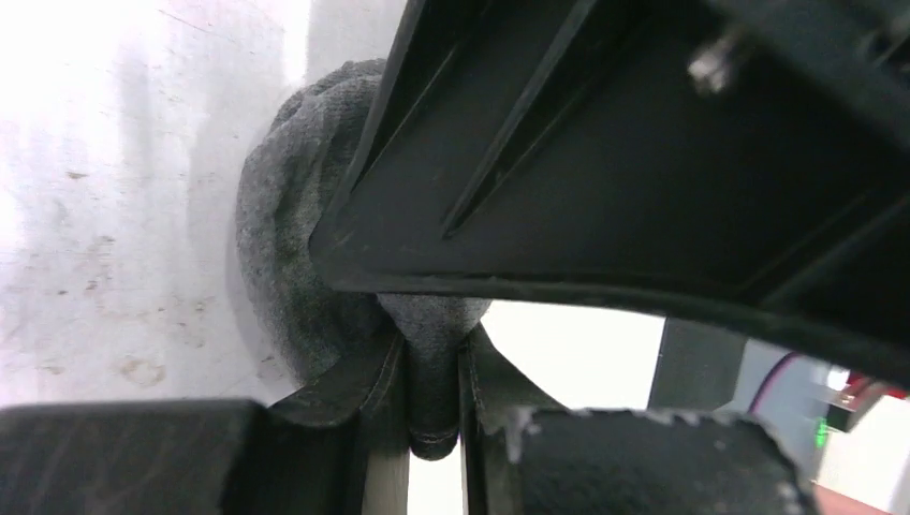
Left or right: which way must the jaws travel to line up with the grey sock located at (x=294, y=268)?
Left.

